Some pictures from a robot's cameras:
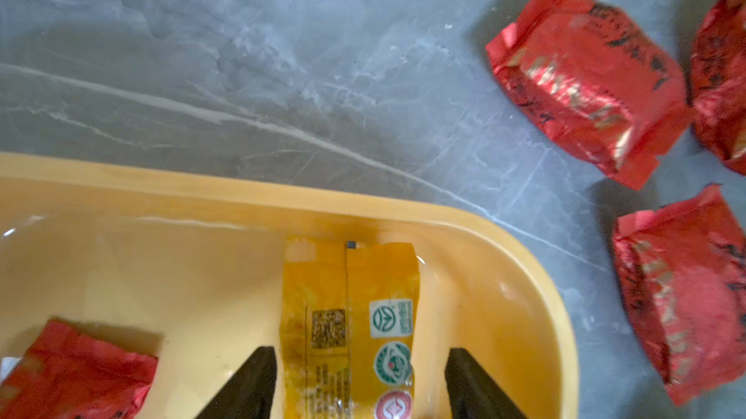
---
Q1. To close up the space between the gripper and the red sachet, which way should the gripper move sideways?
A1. right

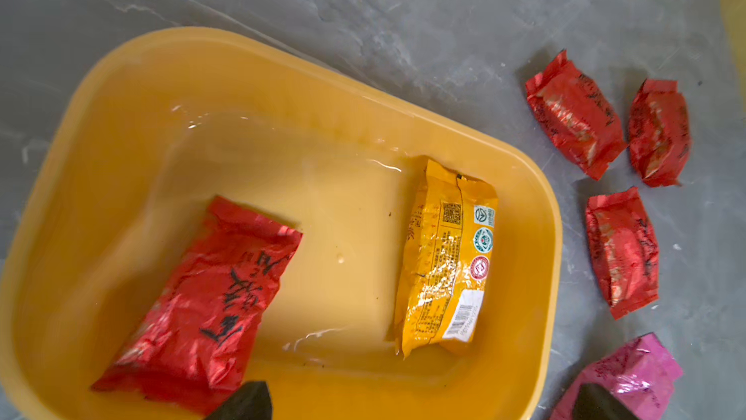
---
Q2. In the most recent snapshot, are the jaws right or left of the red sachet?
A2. right

